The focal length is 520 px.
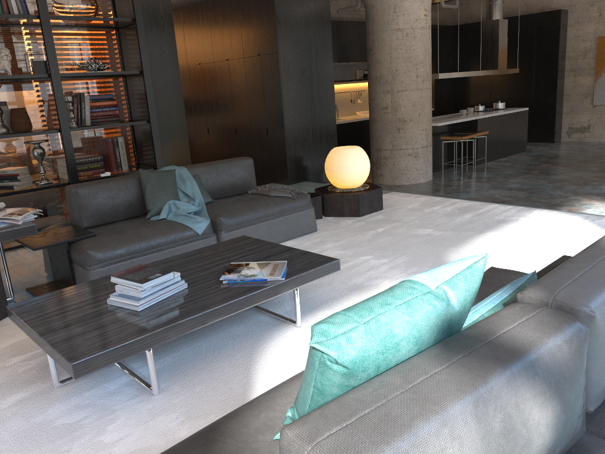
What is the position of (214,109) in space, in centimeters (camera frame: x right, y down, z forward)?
(-135, -180, 801)

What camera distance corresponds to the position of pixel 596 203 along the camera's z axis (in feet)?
22.3

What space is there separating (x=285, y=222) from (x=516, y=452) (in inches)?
137

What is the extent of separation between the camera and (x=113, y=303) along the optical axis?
8.26 ft

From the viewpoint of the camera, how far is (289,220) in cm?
448

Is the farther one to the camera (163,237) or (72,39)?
(72,39)

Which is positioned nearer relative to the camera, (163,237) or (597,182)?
(163,237)

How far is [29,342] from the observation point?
9.58ft

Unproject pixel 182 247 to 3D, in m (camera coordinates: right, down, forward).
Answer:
(-0.87, 0.15, 3.81)

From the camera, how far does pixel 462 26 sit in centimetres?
1366

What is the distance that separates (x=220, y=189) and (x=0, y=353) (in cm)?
226

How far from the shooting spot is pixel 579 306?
1348 mm

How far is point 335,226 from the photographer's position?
191 inches

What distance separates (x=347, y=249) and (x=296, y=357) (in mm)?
1731

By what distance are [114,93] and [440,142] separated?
617 centimetres

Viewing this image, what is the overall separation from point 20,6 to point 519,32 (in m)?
11.4

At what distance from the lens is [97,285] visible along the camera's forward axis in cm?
281

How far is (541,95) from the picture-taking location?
12612 millimetres

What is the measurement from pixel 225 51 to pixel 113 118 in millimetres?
2468

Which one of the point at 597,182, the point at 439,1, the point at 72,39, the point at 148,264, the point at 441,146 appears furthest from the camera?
the point at 439,1

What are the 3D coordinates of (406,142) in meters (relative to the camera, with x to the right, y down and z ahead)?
(1.74, -1.42, 8.76)

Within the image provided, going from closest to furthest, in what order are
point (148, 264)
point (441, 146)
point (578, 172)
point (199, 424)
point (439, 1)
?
point (199, 424) → point (148, 264) → point (578, 172) → point (441, 146) → point (439, 1)

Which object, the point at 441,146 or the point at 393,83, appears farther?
the point at 441,146
